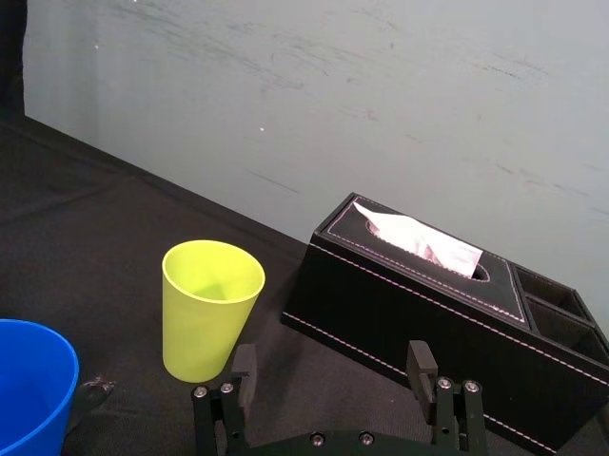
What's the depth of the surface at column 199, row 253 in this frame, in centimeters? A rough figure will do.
26 cm
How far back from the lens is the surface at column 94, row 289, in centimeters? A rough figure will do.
30 cm
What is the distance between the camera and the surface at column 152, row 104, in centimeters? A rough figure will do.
77 cm
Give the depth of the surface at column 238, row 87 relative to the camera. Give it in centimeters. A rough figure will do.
70 cm
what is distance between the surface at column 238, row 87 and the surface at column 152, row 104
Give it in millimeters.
206 mm
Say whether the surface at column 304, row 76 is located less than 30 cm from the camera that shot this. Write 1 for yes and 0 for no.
0
